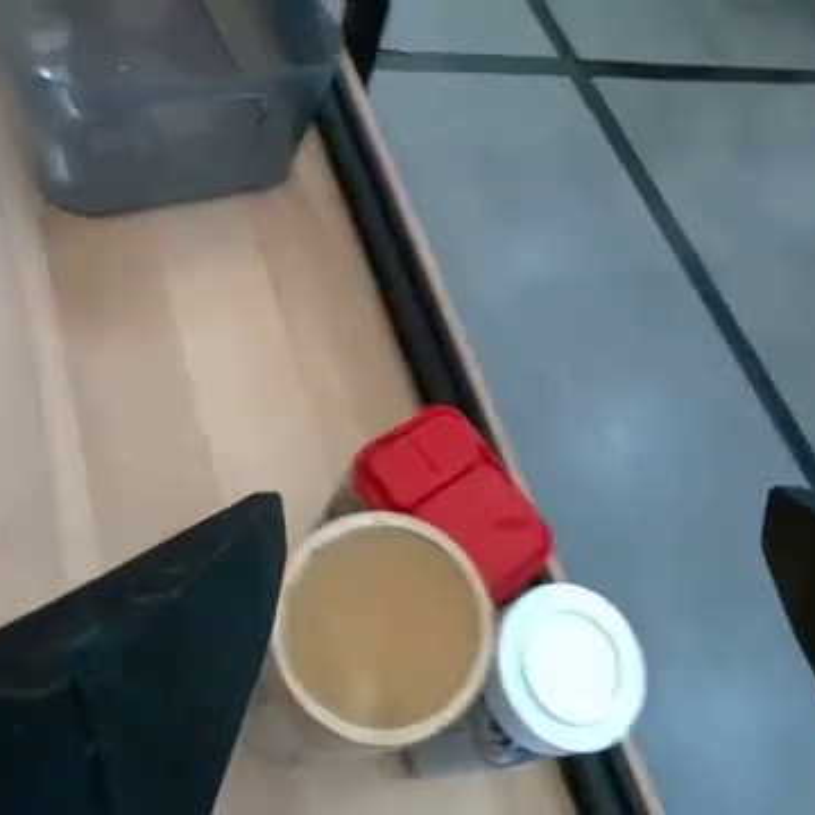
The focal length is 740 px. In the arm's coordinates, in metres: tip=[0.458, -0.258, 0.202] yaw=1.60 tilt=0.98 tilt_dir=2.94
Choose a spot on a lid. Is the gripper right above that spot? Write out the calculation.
Lid: pixel (567, 698)
Spot straight below the gripper: (300, 747)
Error right in the picture ≈ 0.054 m
Error up in the picture ≈ 0.000 m
Picture right, in the arm's axes = (cos(yaw), sin(yaw)) = (cos(1.60), sin(1.60)) = (-0.029, 1.000)
Picture up, in the arm's axes = (-sin(yaw), cos(yaw)) = (-1.000, -0.029)
Move = error right × picture right + error up × picture up = 0.054 × (-0.029, 1.000) + 0.000 × (-1.000, -0.029) = (-0.002, 0.054) m
Target = tip + move = (0.458, -0.258) + (-0.002, 0.054) = (0.456, -0.204) m
Length of the move = √((-0.002)² + 0.054²) = 0.054 m
Lined up (within 0.02 m)? 0.054 ≥ 0.02, so no
